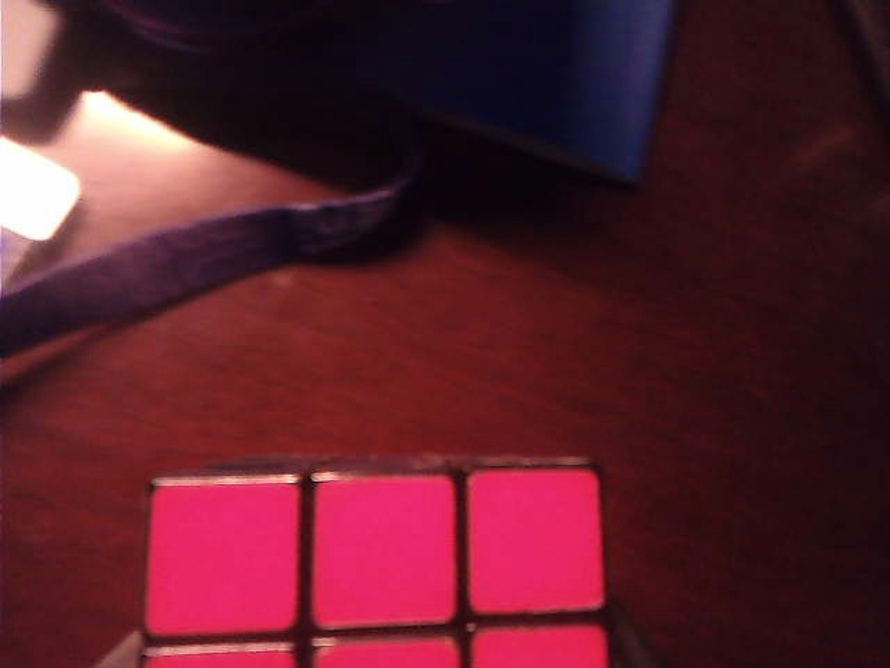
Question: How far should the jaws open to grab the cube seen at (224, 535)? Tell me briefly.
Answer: To fit around the cube seen at (224, 535), the fingers should spread 17 mm.

